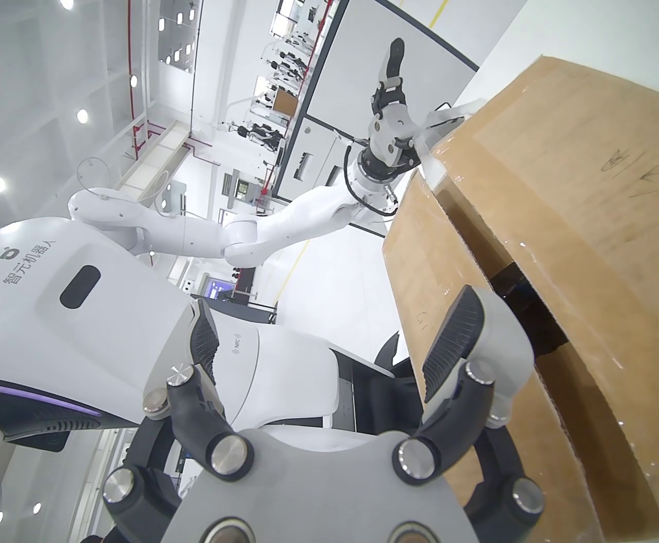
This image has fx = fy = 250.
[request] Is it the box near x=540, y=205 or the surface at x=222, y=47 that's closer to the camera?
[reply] the box near x=540, y=205
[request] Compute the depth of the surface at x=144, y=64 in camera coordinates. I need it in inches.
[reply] approx. 163.8in
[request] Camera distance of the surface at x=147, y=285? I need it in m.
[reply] approx. 0.377m
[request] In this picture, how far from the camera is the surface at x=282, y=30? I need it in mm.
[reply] approx. 4003mm
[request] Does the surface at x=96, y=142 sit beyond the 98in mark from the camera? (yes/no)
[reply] yes
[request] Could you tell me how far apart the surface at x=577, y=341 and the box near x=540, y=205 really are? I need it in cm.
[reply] approx. 9.2cm
